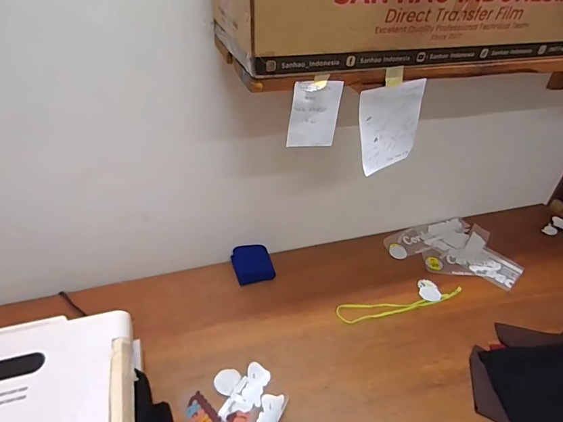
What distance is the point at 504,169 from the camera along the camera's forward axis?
1.359m

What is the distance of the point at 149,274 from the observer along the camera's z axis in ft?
3.670

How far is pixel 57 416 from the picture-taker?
25.11 inches

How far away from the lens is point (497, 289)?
113.6cm

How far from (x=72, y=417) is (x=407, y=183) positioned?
1111 mm

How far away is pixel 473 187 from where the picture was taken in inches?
53.91

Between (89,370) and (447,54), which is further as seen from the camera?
(89,370)

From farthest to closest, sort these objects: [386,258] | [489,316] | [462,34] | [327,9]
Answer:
[386,258], [489,316], [462,34], [327,9]

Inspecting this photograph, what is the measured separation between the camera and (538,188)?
4.681 feet

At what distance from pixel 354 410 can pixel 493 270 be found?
65.9 cm

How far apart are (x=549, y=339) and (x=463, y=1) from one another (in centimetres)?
85.4

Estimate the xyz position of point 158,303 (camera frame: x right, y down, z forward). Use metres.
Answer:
(-0.338, 0.256, 1.055)

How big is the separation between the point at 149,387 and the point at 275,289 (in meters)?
0.409

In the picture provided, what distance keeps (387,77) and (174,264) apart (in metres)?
0.807

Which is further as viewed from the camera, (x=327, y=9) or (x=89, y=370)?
(x=89, y=370)

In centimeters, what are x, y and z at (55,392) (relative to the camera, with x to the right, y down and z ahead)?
(-39.5, 31.7, 66.9)

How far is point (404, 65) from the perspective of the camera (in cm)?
59.1

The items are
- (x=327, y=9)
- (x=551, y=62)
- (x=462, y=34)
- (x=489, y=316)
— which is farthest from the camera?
(x=489, y=316)

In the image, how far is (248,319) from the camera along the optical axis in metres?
1.015

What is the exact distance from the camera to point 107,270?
108.9 centimetres

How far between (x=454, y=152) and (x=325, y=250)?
1.834 feet

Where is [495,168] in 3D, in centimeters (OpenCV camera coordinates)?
(75.7, -15.2, 135.5)
